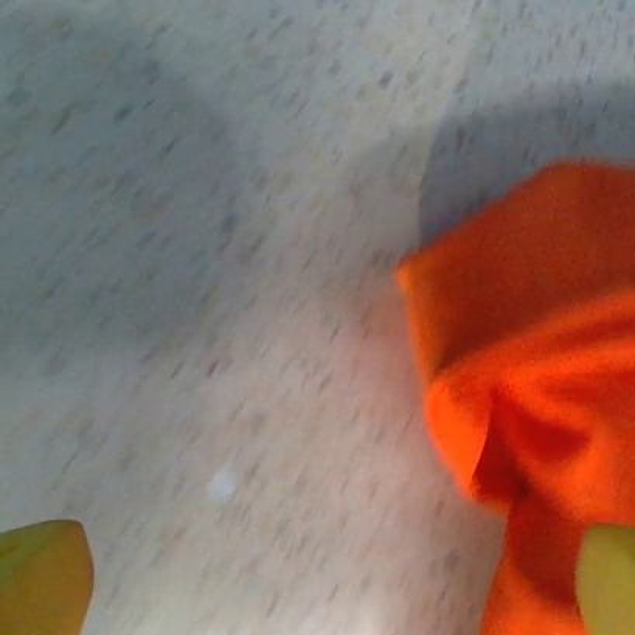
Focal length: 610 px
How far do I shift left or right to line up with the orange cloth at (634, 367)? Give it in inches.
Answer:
Maybe 2.7 in right.
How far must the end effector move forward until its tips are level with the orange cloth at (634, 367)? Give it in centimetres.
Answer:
Still 5.3 cm.
